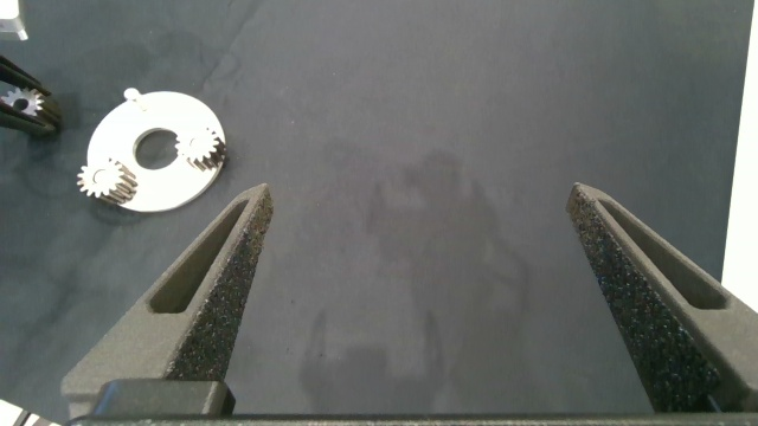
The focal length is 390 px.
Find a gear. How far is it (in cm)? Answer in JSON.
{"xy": [107, 182], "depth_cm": 36.4}
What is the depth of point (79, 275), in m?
0.372
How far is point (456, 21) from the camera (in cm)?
48.8
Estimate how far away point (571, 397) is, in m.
0.368
